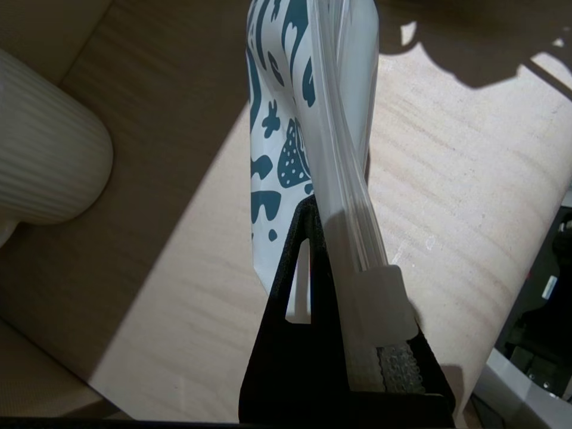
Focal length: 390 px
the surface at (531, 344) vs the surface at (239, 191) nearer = surface at (239, 191)
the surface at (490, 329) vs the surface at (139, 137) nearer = surface at (490, 329)
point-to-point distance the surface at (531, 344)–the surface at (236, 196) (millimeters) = 669
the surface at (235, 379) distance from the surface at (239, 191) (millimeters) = 115
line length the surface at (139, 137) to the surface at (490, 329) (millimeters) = 258
